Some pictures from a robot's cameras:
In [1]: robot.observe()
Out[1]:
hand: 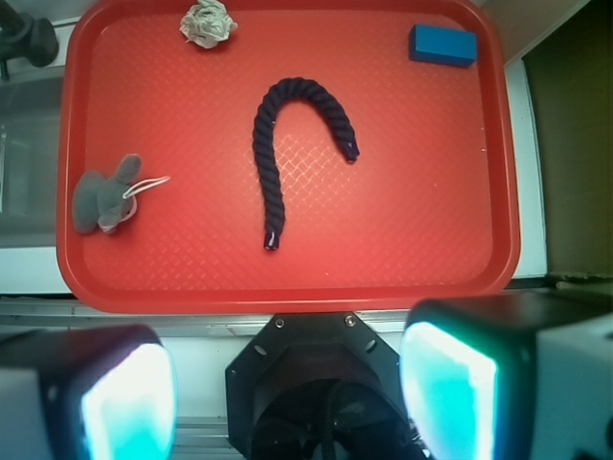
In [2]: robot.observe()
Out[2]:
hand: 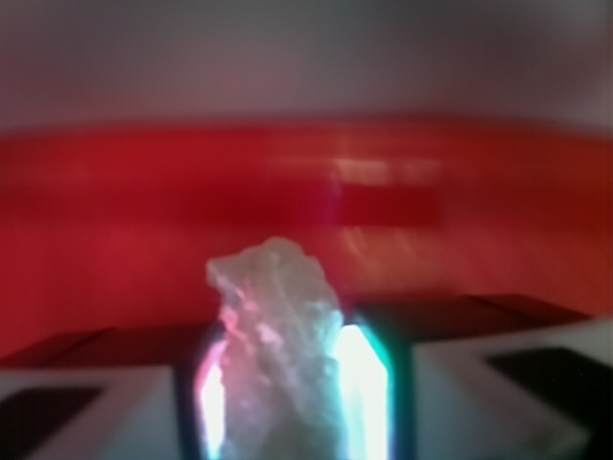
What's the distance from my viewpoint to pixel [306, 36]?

0.072 metres

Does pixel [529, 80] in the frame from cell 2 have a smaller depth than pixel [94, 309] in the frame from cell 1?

yes

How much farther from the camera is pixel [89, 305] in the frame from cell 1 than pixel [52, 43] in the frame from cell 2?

0.187 metres

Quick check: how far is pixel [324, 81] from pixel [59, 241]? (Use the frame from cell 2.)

0.073 metres

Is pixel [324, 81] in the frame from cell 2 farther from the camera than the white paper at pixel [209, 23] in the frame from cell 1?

no

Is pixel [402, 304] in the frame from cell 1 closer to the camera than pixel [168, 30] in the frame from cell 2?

no

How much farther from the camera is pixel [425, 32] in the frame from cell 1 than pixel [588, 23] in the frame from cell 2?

0.223 metres

